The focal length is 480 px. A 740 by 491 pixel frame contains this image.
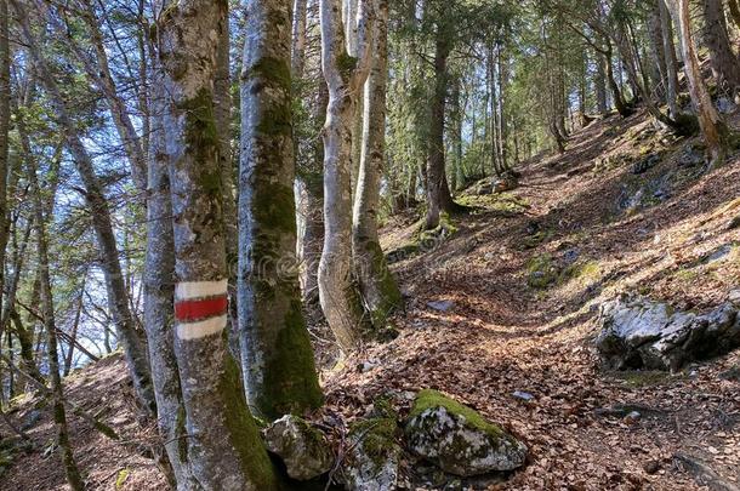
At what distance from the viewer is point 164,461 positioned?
390 centimetres

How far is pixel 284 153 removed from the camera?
13.3 ft

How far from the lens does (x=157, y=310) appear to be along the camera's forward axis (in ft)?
9.25

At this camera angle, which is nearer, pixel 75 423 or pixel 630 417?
pixel 630 417

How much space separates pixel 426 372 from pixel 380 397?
1201 millimetres

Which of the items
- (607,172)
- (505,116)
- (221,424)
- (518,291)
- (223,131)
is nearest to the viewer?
(221,424)

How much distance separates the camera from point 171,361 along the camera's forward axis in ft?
9.17

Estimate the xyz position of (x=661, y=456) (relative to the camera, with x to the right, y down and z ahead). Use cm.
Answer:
(216, 156, 353)

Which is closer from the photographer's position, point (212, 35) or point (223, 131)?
point (212, 35)

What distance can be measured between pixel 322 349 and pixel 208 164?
600cm

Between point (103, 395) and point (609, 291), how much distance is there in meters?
11.9

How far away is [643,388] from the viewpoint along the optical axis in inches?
180

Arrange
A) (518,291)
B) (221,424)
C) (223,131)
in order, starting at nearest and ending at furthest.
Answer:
(221,424) → (223,131) → (518,291)

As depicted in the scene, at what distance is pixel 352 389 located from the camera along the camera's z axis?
14.3 ft

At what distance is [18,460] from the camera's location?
9719 millimetres

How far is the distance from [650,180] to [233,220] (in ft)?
32.4

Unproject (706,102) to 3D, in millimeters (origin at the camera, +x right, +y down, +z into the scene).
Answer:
(6232, -2650, 8820)

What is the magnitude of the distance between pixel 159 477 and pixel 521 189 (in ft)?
48.1

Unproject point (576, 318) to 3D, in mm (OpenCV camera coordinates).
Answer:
(2961, 1042, 6820)

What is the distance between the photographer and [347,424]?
344 centimetres

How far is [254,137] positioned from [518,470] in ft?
10.6

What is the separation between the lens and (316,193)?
33.0 feet

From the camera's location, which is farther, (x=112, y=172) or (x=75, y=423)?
(x=75, y=423)
